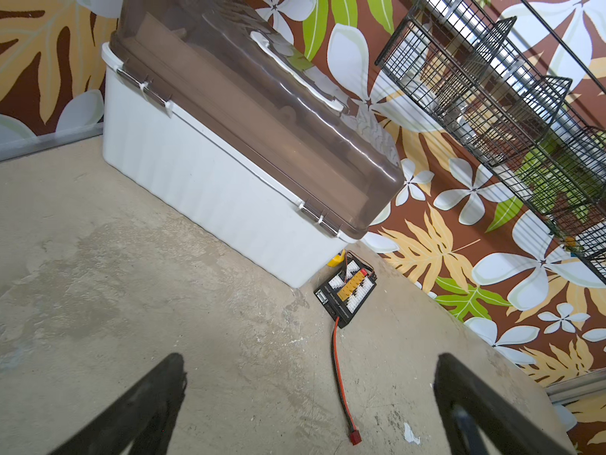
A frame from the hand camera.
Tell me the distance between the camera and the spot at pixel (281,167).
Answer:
~0.275 m.
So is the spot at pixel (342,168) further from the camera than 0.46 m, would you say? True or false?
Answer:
False.
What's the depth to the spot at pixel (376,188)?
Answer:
~0.267 m.
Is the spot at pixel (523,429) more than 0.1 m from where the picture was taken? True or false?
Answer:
False.
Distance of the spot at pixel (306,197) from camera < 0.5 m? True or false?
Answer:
True.
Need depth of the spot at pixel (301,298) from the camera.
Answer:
~0.382 m.
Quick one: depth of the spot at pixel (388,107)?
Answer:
~0.485 m.
